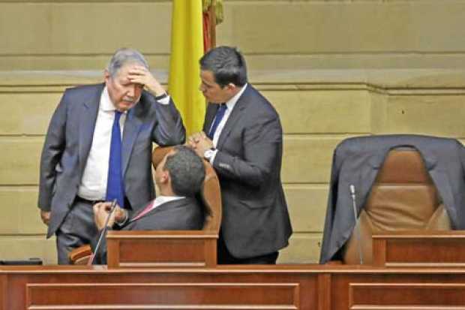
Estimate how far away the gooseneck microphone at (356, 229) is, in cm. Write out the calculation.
Edge pixels: (352, 184), (359, 263)
Actual size across the view ≈ 36.7 cm
Apparent size = √((359 - 352)² + (263 - 184)²) = 79 px
Focal length ≈ 3110 px
Distance from the camera = focal length × actual size / apparent size = 3110 × 36.7 / 79 = 1444.8 cm
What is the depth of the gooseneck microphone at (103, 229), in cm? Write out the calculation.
Edge pixels: (116, 201), (90, 265)
Actual size across the view ≈ 30.0 cm
Apparent size = √((116 - 90)² + (265 - 201)²) = 69 px
Distance from the camera = focal length × actual size / apparent size = 3110 × 30.0 / 69 = 1352.2 cm
